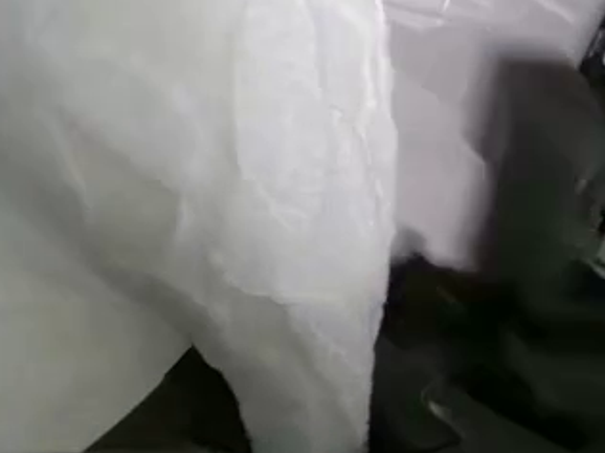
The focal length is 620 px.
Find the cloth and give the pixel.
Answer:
(184,199)

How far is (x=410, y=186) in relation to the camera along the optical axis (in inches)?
20.02

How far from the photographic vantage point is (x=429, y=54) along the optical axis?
0.445m

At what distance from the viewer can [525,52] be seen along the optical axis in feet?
1.768

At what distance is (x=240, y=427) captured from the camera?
2.51 inches

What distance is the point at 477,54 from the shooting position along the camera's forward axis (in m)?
0.488

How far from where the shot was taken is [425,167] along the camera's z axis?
51.3 centimetres

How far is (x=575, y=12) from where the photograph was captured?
1.859ft

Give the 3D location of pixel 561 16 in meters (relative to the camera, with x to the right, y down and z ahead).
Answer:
(0.218, -0.179, 0.553)

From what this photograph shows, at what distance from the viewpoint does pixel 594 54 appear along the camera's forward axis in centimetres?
62.4
